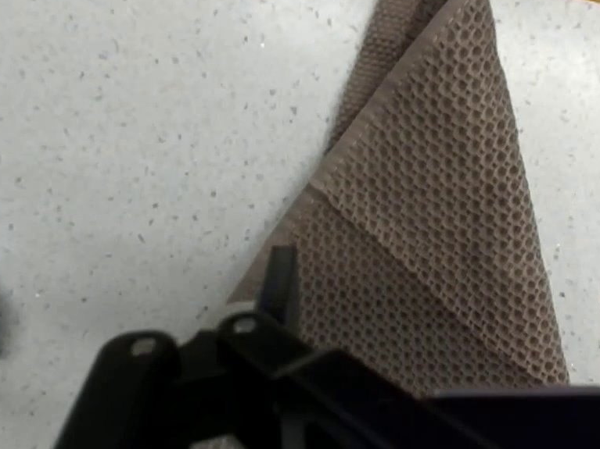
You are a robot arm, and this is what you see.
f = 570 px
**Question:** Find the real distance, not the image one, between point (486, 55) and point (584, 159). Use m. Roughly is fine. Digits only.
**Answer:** 0.07

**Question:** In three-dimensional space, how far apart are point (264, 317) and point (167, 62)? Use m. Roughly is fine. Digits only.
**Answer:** 0.17

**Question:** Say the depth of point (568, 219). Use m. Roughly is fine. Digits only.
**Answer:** 0.25

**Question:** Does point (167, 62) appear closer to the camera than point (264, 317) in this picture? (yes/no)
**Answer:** No.

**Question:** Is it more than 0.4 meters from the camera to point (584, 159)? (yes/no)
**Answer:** No.

